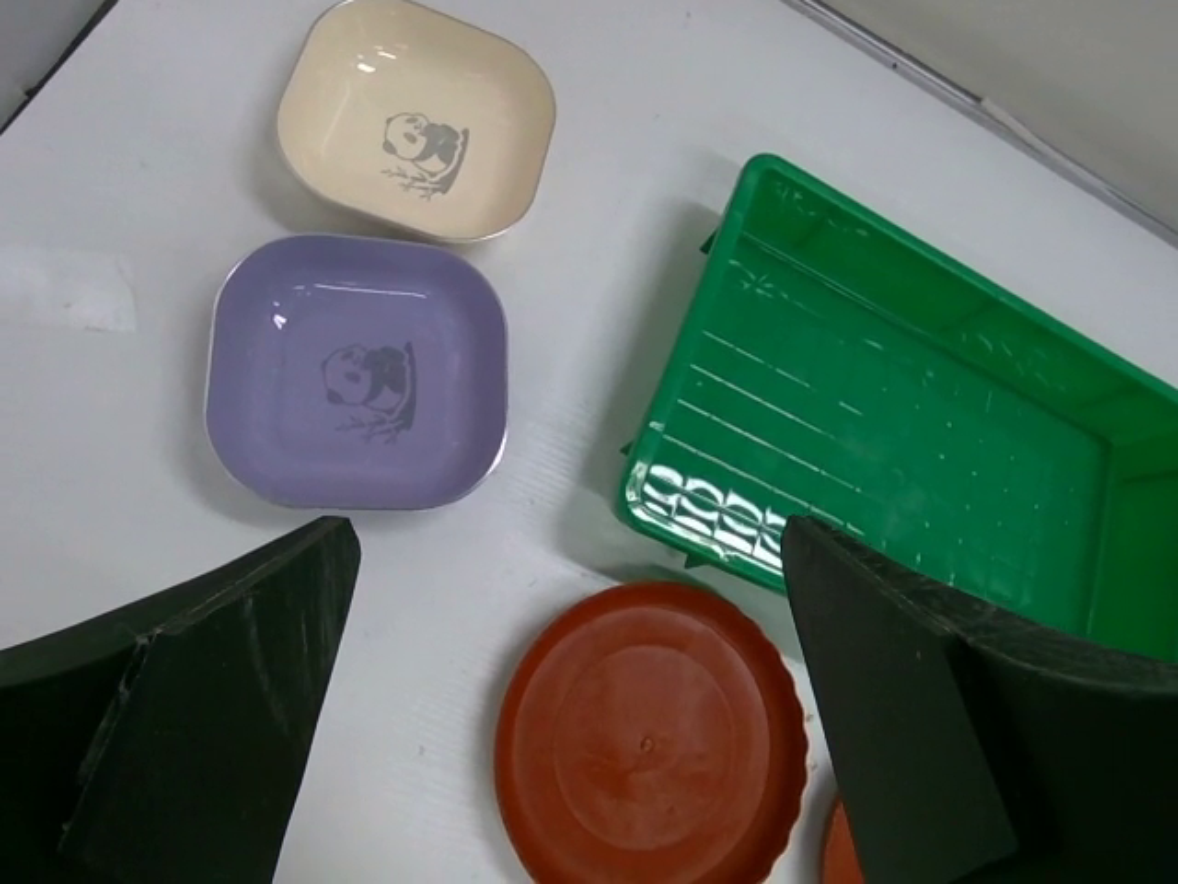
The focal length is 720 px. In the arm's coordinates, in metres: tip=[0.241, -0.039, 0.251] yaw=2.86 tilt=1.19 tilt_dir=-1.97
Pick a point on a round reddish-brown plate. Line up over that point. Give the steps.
Round reddish-brown plate: at (652, 737)
Where the gripper would land: (452, 609)
Gap right in the image ≈ 0.110 m
Gap up in the image ≈ -0.066 m
Image right, in the arm's axes = (cos(yaw), sin(yaw)) = (cos(2.86), sin(2.86)) = (-0.961, 0.278)
Image up, in the arm's axes = (-sin(yaw), cos(yaw)) = (-0.278, -0.961)
Move = gap right * image right + gap up * image up = 0.110 * (-0.961, 0.278) + (-0.066) * (-0.278, -0.961) = (-0.087, 0.094) m
Goal = tip + move = (0.241, -0.039) + (-0.087, 0.094) = (0.154, 0.055) m
Distance to move = sqrt((-0.087)^2 + 0.094^2) = 0.128 m
Already lined up (within 0.02 m)? 0.128 >= 0.02, so no
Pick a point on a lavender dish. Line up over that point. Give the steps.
Lavender dish: at (358, 354)
Where the gripper would land: (452, 609)
Gap right in the image ≈ -0.057 m
Gap up in the image ≈ 0.133 m
Image right, in the arm's axes = (cos(yaw), sin(yaw)) = (cos(2.86), sin(2.86)) = (-0.961, 0.278)
Image up, in the arm's axes = (-sin(yaw), cos(yaw)) = (-0.278, -0.961)
Move = gap right * image right + gap up * image up = -0.057 * (-0.961, 0.278) + 0.133 * (-0.278, -0.961) = (0.018, -0.144) m
Goal = tip + move = (0.241, -0.039) + (0.018, -0.144) = (0.259, -0.183) m
Distance to move = sqrt(0.018^2 + (-0.144)^2) = 0.145 m
Already lined up (within 0.02 m)? 0.145 >= 0.02, so no
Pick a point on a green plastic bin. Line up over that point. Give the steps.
Green plastic bin: at (856, 382)
Where the gripper would land: (452, 609)
Gap right in the image ≈ 0.257 m
Gap up in the image ≈ 0.150 m
Image right, in the arm's axes = (cos(yaw), sin(yaw)) = (cos(2.86), sin(2.86)) = (-0.961, 0.278)
Image up, in the arm's axes = (-sin(yaw), cos(yaw)) = (-0.278, -0.961)
Move = gap right * image right + gap up * image up = 0.257 * (-0.961, 0.278) + 0.150 * (-0.278, -0.961) = (-0.289, -0.073) m
Goal = tip + move = (0.241, -0.039) + (-0.289, -0.073) = (-0.048, -0.112) m
Distance to move = sqrt((-0.289)^2 + (-0.073)^2) = 0.298 m
Already lined up (within 0.02 m)? 0.298 >= 0.02, so no
